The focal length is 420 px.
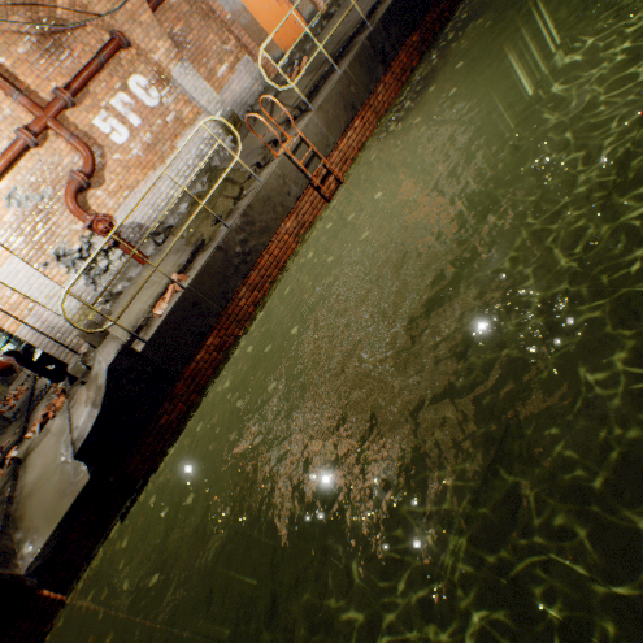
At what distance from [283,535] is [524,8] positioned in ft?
43.9

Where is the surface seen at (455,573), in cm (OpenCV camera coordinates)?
(199, 378, 644)

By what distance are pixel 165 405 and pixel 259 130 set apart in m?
6.03

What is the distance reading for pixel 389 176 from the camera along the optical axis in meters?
8.53

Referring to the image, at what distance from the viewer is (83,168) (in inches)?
285

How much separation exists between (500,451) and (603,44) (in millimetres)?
10829

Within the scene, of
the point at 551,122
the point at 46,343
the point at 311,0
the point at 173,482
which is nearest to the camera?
the point at 173,482

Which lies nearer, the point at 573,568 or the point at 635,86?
the point at 573,568

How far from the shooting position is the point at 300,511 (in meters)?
7.87

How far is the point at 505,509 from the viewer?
21.4 feet

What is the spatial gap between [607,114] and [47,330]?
1259 centimetres

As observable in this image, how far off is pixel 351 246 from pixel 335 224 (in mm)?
543

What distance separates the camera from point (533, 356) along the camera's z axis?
7552mm

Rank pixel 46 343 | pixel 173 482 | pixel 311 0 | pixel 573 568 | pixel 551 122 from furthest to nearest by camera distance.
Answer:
pixel 551 122 > pixel 311 0 > pixel 46 343 > pixel 173 482 > pixel 573 568

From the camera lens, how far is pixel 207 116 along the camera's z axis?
338 inches

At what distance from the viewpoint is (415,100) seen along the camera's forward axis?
8.78 m

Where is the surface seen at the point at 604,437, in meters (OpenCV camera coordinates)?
(4.09, 1.67, 6.35)

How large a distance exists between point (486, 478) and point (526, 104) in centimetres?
927

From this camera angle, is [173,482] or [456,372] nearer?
[173,482]

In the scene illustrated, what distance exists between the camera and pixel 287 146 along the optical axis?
7.24m

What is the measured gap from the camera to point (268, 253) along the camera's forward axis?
7140mm

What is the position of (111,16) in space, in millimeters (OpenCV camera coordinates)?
(-3752, -5437, 7086)
